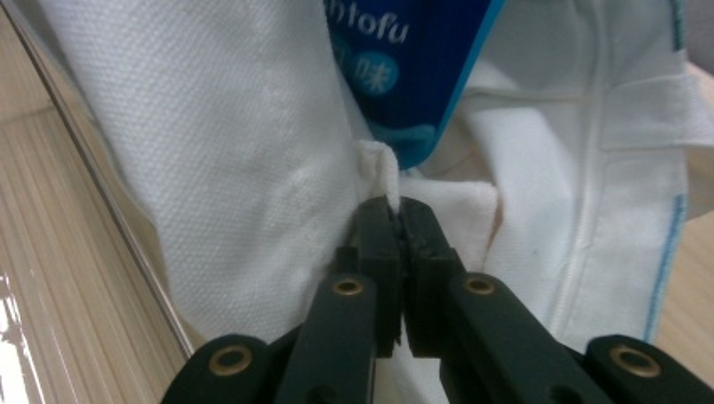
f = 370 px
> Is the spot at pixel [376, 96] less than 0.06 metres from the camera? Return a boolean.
false
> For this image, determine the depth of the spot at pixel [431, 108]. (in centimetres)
12.0
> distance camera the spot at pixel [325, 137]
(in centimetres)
9.5
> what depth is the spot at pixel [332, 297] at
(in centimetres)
6.7
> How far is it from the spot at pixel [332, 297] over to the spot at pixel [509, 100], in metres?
0.187
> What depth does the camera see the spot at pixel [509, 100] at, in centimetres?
21.1
